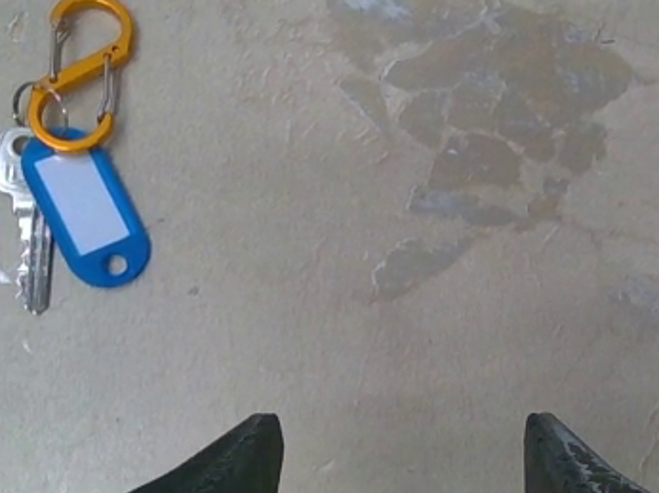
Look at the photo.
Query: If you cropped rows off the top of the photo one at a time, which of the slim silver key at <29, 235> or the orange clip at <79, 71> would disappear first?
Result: the orange clip
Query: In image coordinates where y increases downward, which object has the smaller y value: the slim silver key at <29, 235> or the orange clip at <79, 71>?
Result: the orange clip
